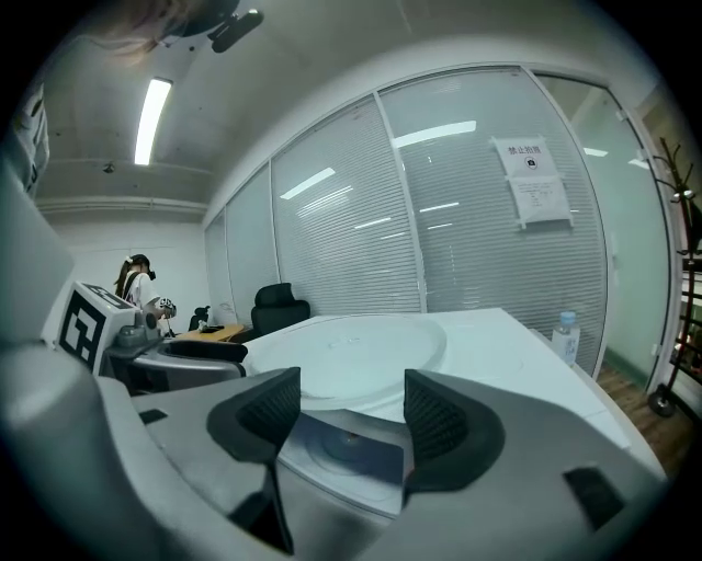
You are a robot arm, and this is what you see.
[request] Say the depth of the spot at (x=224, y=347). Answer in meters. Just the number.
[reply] 0.161
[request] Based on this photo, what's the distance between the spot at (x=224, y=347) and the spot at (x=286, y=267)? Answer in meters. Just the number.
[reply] 1.162
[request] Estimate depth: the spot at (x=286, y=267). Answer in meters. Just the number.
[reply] 1.248
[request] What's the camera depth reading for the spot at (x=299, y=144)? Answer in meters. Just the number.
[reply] 1.075
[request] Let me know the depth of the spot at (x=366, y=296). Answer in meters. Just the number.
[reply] 0.951
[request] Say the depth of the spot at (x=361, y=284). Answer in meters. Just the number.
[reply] 0.960
